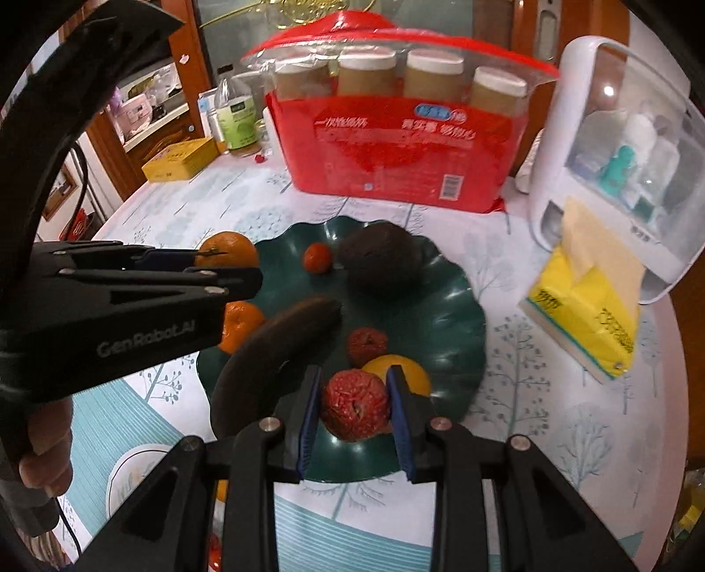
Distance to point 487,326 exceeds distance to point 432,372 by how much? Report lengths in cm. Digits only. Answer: 3.0
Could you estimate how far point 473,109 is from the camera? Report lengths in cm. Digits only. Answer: 18.6
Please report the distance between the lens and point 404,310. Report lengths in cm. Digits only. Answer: 23.1
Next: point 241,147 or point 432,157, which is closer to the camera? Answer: point 432,157
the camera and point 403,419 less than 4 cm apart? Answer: No
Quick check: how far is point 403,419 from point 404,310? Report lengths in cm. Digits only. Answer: 15.3
